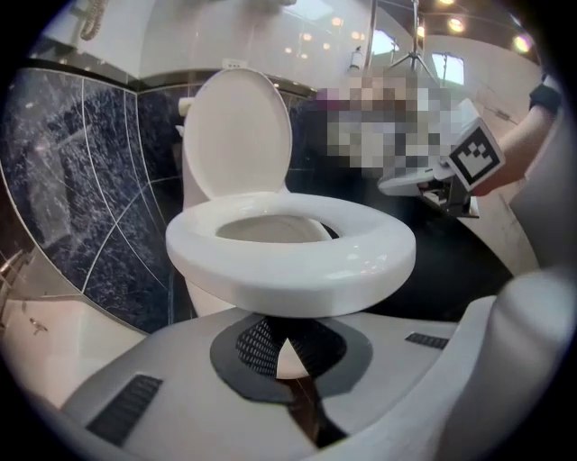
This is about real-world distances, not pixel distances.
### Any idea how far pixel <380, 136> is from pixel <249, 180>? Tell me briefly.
Close to 480 mm.

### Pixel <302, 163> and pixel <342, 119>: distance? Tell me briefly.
Around 363 mm, point to point.

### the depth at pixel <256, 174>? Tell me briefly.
453 mm from the camera.

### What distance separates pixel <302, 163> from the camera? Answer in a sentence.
The camera is 790 mm from pixel <302, 163>.

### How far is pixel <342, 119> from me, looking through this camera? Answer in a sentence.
Its depth is about 459 mm.

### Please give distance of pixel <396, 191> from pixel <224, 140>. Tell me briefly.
Estimated: 463 mm.

